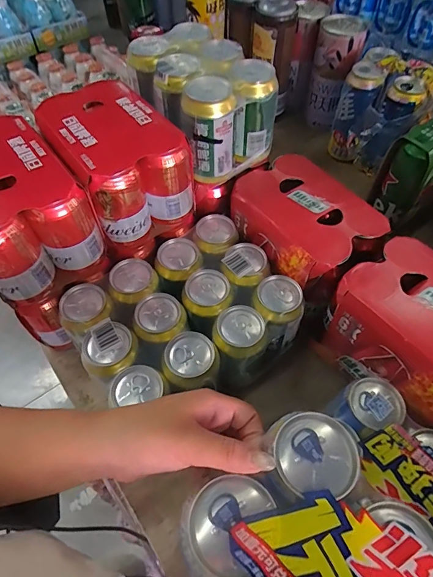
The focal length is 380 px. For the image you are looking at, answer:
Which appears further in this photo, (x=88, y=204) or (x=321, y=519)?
(x=88, y=204)

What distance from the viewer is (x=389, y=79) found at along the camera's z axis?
2.101ft

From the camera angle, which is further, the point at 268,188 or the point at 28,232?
the point at 268,188

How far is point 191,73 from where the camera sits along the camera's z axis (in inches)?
17.66

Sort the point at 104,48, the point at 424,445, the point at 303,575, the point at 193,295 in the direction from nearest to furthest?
1. the point at 303,575
2. the point at 424,445
3. the point at 193,295
4. the point at 104,48

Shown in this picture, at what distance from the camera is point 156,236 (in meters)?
0.510

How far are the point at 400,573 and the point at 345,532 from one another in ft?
0.106

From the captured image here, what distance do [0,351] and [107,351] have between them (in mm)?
1544

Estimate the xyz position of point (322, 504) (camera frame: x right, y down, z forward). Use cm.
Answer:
(6.3, 12.9, 22.6)

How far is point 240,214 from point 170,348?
0.207m

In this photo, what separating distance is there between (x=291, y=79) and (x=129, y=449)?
818mm

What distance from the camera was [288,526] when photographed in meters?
0.220

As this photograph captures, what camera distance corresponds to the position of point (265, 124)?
48.2 cm

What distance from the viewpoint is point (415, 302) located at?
0.391 meters

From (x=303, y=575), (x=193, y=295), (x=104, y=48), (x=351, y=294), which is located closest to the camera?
(x=303, y=575)

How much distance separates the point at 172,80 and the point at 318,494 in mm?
444

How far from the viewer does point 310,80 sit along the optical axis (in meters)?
0.796

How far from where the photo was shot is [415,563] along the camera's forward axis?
0.209m

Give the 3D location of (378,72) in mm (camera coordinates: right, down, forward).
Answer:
(277, -369, 645)

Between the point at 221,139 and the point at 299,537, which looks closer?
the point at 299,537

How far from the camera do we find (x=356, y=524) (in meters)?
0.220

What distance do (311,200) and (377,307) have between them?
0.164 meters

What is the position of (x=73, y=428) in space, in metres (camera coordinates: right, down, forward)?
(-0.094, 0.092, 0.249)
